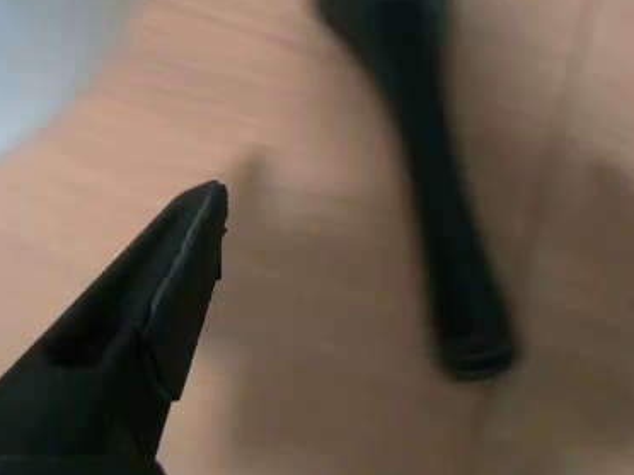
is the point at 380,263 further away than 29 centimeters from cam
True or false? False
Along the viewing direction, how far away is the point at 559,409, in cm? Depth: 16.1 centimeters.
In this photo, does the point at 317,222 lie less than 13 centimeters from the point the shot was taken from? True or false? False
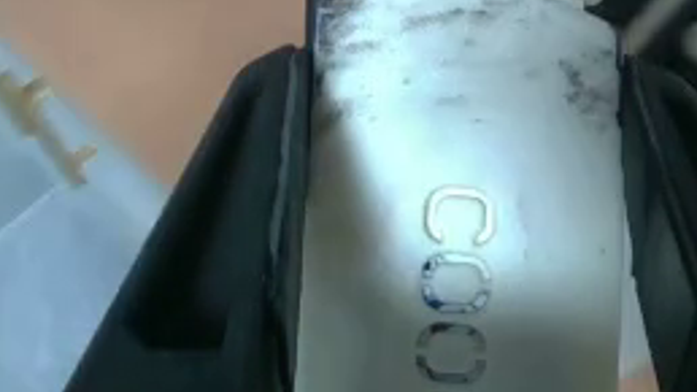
is the point at 98,68 further away than 120 centimeters from cam
True or false? False
Along the viewing direction, how far away is the point at 163,6, in cm? Depth: 59.8 centimeters.
In this photo, does the knife located at 466,244 lie less than 30 centimeters from the point the shot was taken from? True or false? True
